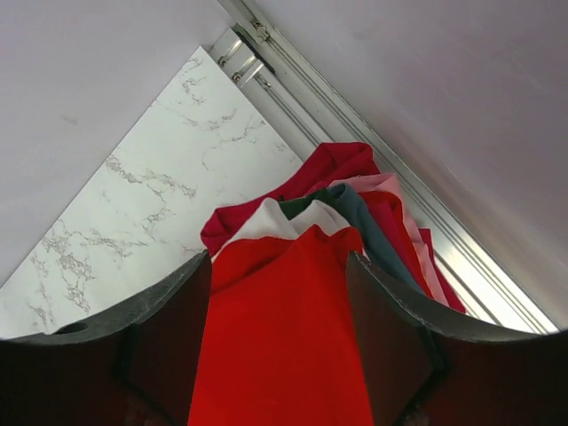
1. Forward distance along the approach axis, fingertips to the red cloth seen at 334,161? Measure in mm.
approx. 202 millimetres
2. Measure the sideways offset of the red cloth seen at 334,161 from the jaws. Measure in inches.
right 2.3 inches
